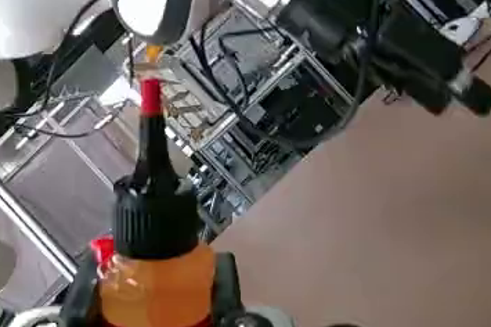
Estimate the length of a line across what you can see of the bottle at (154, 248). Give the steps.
Physical size ~ 2.4 cm
Edge pixels: (114, 248), (209, 248)
Apparent size = 209 - 114 = 95 px
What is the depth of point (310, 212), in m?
1.000
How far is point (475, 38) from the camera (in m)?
1.082
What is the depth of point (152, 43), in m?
0.491
